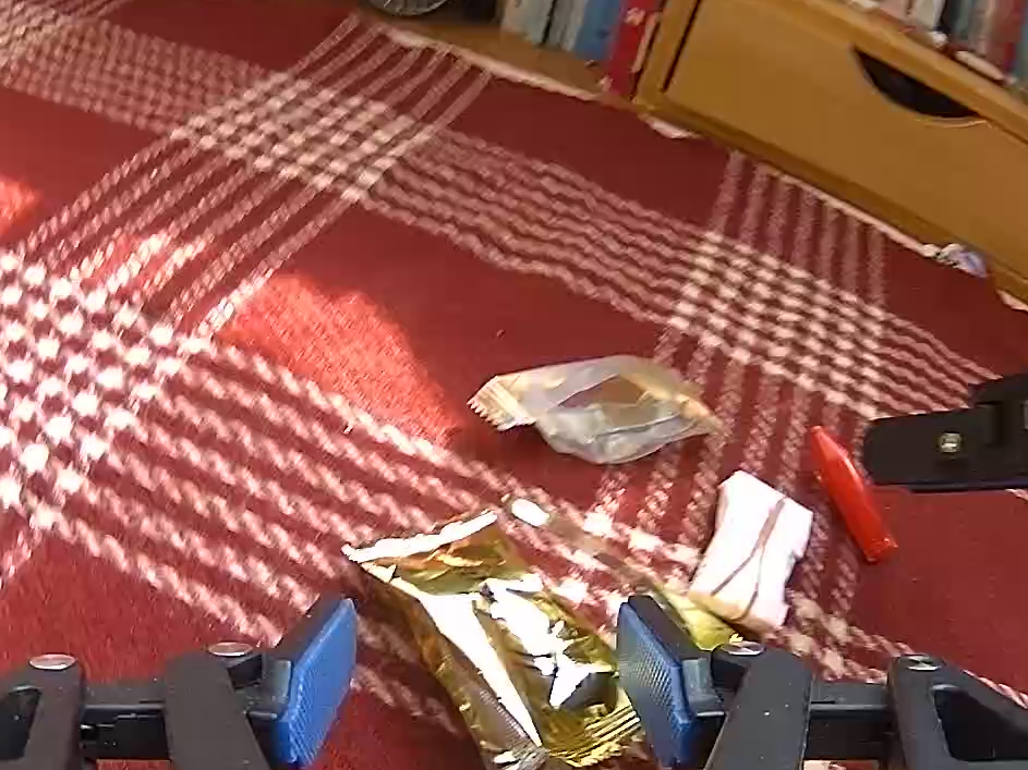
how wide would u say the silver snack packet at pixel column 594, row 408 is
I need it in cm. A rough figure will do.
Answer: 3 centimeters
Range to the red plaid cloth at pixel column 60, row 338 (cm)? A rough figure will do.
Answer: 22 centimeters
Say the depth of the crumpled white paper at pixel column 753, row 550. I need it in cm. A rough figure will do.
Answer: 20 centimeters
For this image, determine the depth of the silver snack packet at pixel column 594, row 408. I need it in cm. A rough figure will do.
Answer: 22 centimeters
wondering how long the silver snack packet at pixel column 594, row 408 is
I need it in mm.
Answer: 59 millimeters
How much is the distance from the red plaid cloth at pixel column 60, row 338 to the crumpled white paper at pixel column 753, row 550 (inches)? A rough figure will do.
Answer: 8 inches
